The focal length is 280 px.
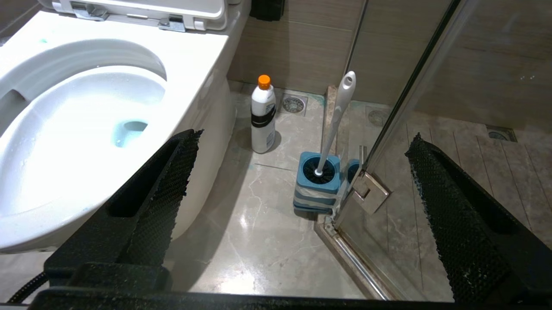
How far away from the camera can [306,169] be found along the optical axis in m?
0.682

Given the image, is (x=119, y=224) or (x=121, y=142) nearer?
(x=119, y=224)

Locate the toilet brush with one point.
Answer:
[338, 116]

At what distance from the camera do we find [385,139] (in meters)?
0.397

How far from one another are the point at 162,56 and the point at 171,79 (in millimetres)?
64

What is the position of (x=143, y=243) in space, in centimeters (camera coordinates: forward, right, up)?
(7.6, -3.8, -2.5)

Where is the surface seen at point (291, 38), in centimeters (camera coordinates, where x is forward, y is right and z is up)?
(89.9, 4.2, 37.8)

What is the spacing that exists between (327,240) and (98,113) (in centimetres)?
61.9

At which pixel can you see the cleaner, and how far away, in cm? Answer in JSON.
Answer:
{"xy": [263, 116], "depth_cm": 76.1}

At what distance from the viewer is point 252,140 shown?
866mm

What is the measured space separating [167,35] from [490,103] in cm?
54.3

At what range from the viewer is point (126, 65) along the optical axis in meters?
0.583

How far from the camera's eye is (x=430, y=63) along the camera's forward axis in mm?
297

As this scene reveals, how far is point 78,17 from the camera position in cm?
56.2

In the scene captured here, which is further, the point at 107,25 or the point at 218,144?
the point at 218,144

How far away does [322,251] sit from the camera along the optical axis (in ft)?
2.363

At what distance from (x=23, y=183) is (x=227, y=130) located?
514 millimetres

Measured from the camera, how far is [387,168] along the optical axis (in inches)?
16.65

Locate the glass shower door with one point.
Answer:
(409, 86)

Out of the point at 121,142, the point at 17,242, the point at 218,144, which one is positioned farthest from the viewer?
the point at 218,144
